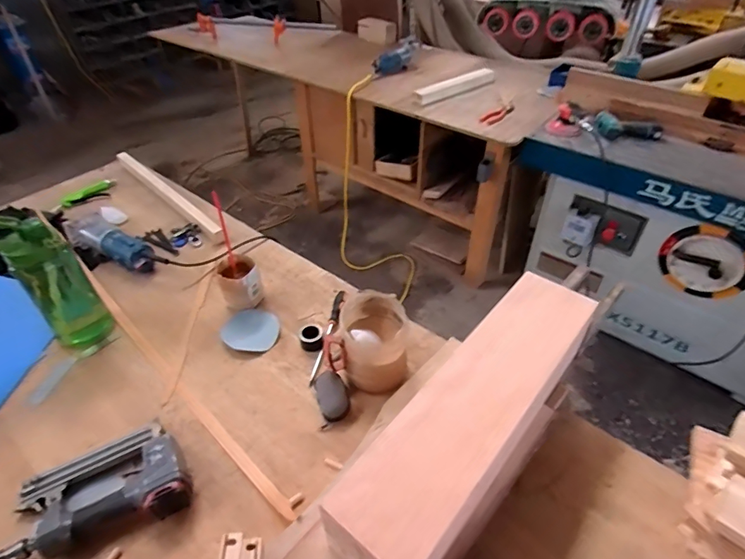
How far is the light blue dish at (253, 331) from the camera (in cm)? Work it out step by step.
Opposite edges: (220, 331), (280, 331)
True span across the line of sight ≈ 12.1 cm
Span in pixels = 280 - 220 = 60 px
Focal length ≈ 460 px
Distance from the camera = focal length · true span / span in pixels = 460 · 12.1 / 60 = 92.8 cm
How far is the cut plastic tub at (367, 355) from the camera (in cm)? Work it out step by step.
Opposite edges: (373, 290), (373, 393)
True span across the line of sight ≈ 18.3 cm
Span in pixels = 393 - 290 = 103 px
Distance from the camera = focal length · true span / span in pixels = 460 · 18.3 / 103 = 81.7 cm
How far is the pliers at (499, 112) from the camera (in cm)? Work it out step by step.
Opposite edges: (480, 122), (514, 107)
True span across the line of sight ≈ 13.8 cm
Span in pixels = √((514 - 480)² + (122 - 107)²) = 37 px
Distance from the camera = focal length · true span / span in pixels = 460 · 13.8 / 37 = 171.6 cm
